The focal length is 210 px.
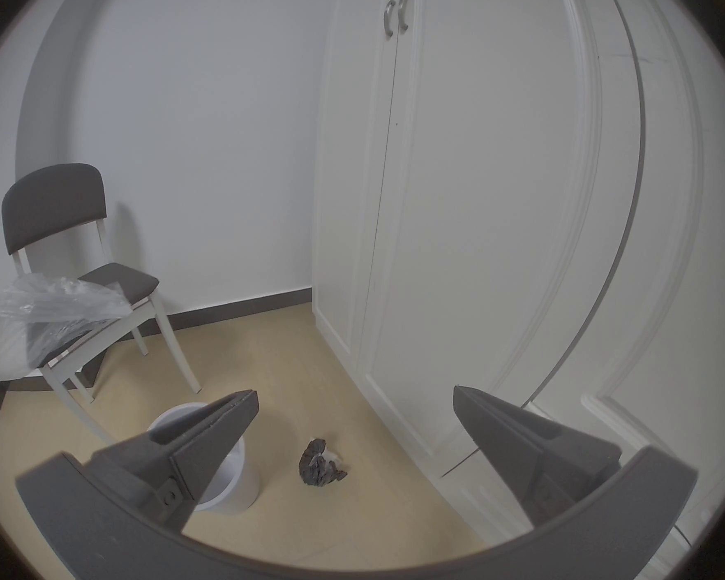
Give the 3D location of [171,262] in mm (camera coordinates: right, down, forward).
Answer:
(-801, -111, 686)

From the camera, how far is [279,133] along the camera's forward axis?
2.279 feet

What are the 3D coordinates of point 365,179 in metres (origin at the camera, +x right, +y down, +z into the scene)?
(0.010, -0.251, 0.451)

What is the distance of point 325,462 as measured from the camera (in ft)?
1.309

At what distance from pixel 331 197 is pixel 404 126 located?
0.334 m

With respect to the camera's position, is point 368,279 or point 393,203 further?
point 368,279

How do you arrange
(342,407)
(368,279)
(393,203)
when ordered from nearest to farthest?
(393,203), (368,279), (342,407)

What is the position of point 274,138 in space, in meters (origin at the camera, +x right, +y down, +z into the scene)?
(-0.348, -0.610, 0.695)

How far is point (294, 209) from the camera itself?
891 mm

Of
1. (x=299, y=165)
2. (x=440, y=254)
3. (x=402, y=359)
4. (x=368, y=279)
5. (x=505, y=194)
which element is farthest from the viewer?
(x=299, y=165)

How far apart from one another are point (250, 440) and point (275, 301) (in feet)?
2.271

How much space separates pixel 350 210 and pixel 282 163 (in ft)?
1.636

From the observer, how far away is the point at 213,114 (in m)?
0.525

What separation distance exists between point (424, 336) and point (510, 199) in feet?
0.903

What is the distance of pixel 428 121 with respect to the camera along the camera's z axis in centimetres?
28.2

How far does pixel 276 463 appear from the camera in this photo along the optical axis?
0.458 m

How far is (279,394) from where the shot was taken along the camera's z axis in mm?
658

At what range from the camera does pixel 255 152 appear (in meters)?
0.687

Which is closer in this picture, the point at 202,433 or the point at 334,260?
the point at 202,433

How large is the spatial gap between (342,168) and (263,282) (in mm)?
690

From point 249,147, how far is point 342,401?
1.011m

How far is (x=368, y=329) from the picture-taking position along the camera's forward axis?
565mm

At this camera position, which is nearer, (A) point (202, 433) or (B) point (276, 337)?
(A) point (202, 433)
